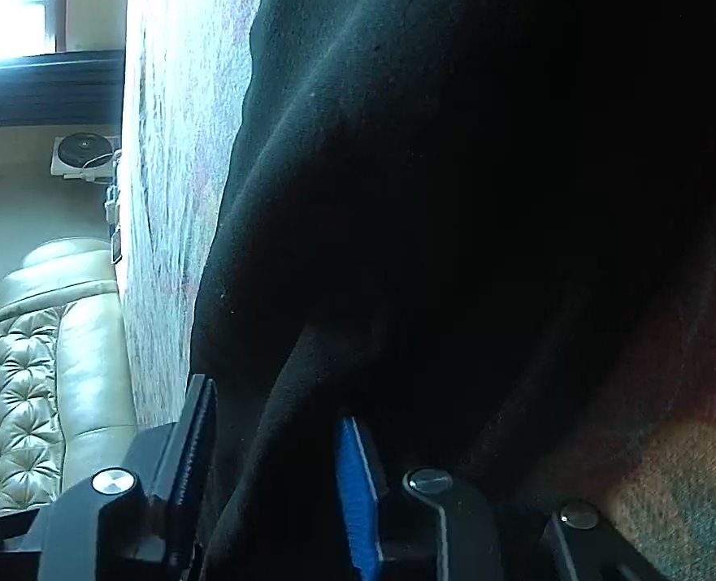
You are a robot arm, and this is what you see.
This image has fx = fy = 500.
Depth-wise, which is further back, the point at [366, 369] or the point at [95, 69]? the point at [95, 69]
Which is further off, the point at [122, 2] or the point at [189, 46]? the point at [122, 2]
Looking at this photo, what's the depth of the point at [85, 385]? [meters] 1.47 m
More than 1 m between the camera and the point at [8, 63]? (yes/no) yes
How far away from the viewer does the point at [81, 266] sit? [meters] 1.81 m
